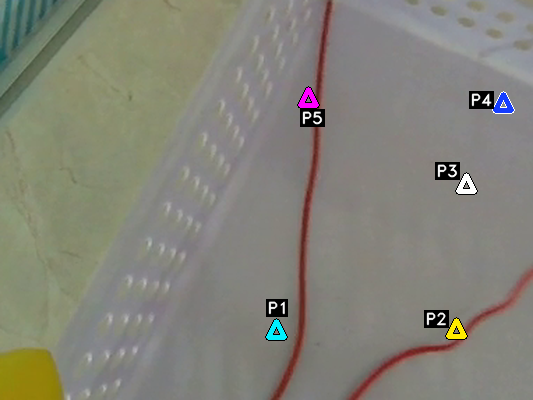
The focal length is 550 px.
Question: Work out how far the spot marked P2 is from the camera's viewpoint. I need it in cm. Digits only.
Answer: 25.2

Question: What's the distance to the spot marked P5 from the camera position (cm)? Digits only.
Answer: 27.7

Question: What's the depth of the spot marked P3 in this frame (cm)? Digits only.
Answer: 26.4

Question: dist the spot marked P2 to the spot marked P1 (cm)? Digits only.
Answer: 8.4

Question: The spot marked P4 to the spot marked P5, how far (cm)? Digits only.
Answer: 10.0

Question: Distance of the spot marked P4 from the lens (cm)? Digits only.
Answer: 26.9

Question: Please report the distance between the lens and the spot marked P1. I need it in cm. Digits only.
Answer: 25.9

